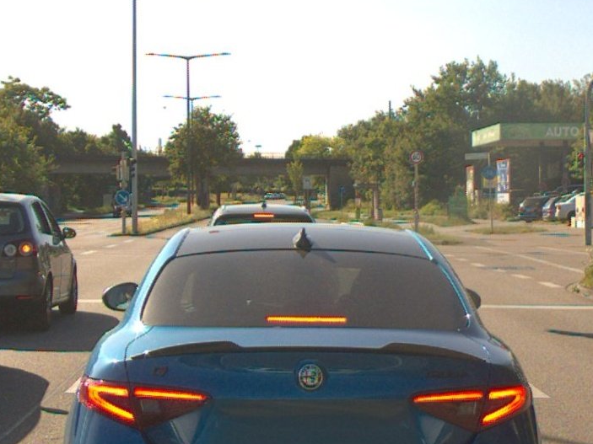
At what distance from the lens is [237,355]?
4.57 meters

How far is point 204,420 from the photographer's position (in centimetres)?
463

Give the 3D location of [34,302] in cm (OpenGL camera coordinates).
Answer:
(-305, -89, -1587)

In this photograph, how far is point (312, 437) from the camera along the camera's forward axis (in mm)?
4665

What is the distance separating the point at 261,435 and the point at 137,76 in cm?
5765

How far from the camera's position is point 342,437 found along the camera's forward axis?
4620 millimetres

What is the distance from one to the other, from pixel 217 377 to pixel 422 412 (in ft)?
2.35

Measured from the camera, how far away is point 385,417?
4629mm

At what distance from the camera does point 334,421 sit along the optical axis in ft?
15.3

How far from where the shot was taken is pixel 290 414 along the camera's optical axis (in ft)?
14.6

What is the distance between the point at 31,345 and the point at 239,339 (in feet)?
33.8

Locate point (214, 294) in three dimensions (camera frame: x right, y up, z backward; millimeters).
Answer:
(-303, -256, -5037)

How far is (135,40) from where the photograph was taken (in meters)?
61.3

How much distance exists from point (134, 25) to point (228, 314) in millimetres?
57433

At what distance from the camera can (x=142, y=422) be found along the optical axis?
4587 millimetres

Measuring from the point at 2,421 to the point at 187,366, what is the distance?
533 centimetres

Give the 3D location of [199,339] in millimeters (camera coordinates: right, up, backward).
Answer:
(-337, -390, -4741)

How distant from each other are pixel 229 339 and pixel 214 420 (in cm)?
27
